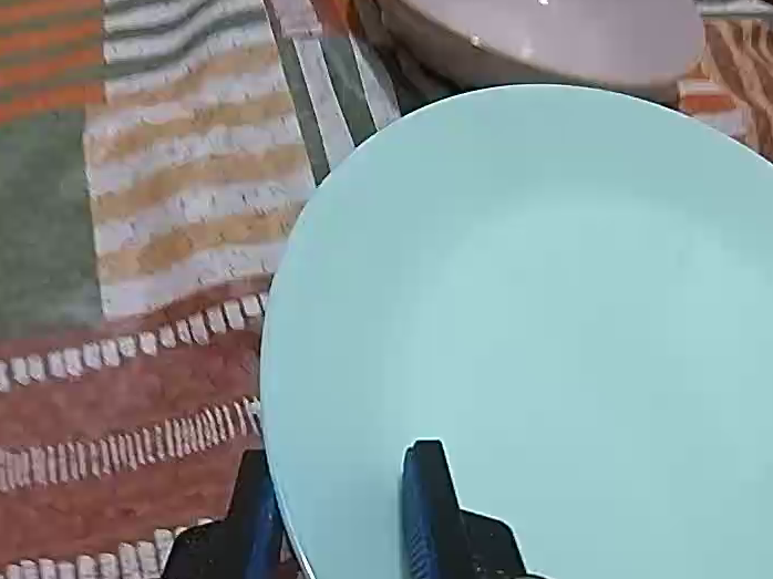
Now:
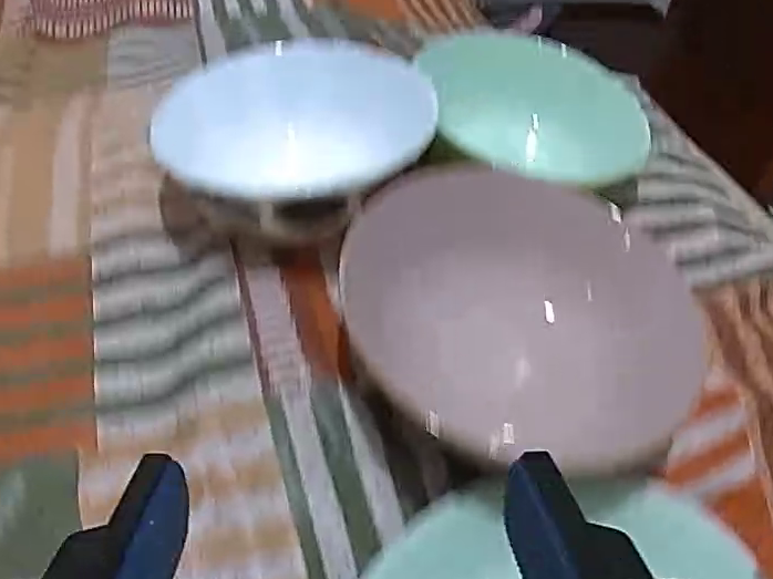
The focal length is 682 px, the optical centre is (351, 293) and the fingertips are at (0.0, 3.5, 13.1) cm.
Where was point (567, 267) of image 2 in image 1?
out of view
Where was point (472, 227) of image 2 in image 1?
out of view
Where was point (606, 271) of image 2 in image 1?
out of view
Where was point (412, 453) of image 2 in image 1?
[419, 89]
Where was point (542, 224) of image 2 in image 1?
out of view
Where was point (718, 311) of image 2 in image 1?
[712, 32]
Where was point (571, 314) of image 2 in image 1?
[574, 3]
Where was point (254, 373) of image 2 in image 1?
[267, 27]
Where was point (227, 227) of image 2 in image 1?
out of view
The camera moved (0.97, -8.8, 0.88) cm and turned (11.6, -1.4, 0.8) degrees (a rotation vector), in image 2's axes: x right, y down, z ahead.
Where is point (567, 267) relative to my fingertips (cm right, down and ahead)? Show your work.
In image 1: out of view, so can't triangulate
Depth by eye: about 31.0 cm
Right of the camera: about 10.2 cm
Down from the camera: about -1.2 cm
Offset = (right, down, depth) - fingertips = (10.2, -1.2, 31.0) - (0.0, 3.5, 13.1) = (10.2, -4.7, 17.9) cm
Between the fingers? no
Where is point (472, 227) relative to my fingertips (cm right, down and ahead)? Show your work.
In image 1: out of view, so can't triangulate
Depth by eye: about 31.2 cm
Right of the camera = (x - centre x) * depth / focal length = (472 - 351) * 31.2 / 682 = 5.5 cm
Down from the camera = (y - centre y) * depth / focal length = (227 - 293) * 31.2 / 682 = -3.0 cm
Offset = (right, down, depth) - fingertips = (5.5, -3.0, 31.2) - (0.0, 3.5, 13.1) = (5.5, -6.5, 18.1) cm
Between the fingers? no
